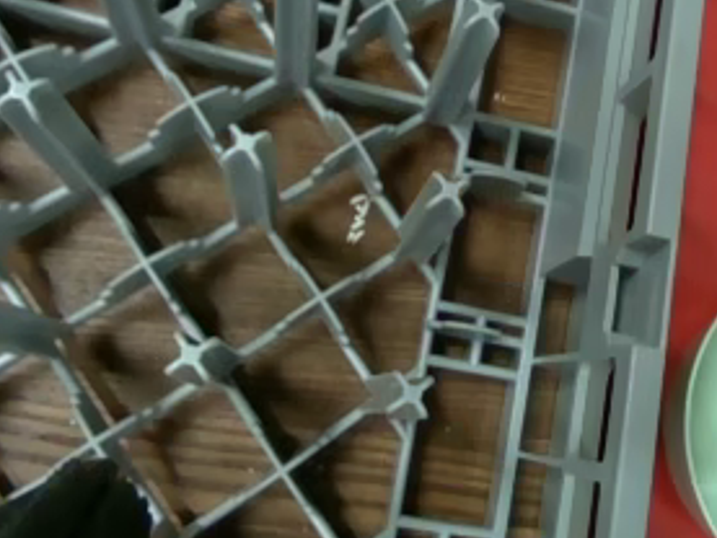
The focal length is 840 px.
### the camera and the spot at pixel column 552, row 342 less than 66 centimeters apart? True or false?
True

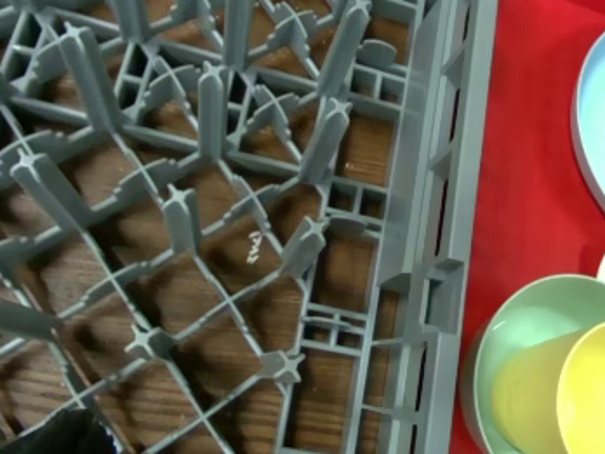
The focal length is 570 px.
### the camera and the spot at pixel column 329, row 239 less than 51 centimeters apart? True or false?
True

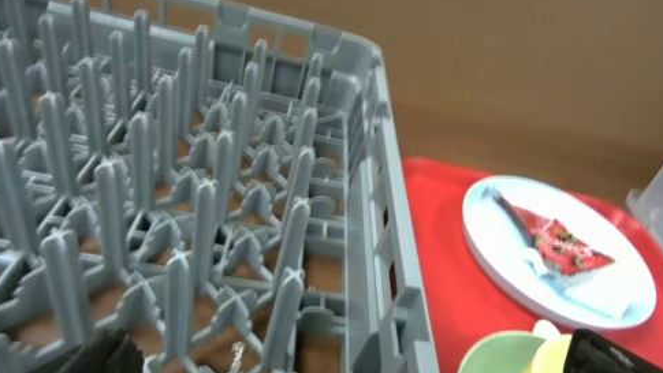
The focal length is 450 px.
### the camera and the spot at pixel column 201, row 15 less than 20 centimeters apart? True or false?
False

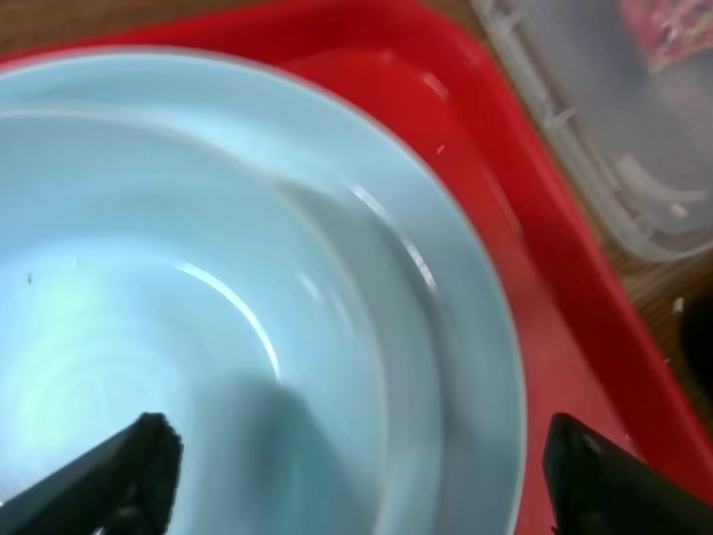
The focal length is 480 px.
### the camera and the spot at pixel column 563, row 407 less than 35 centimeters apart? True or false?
True

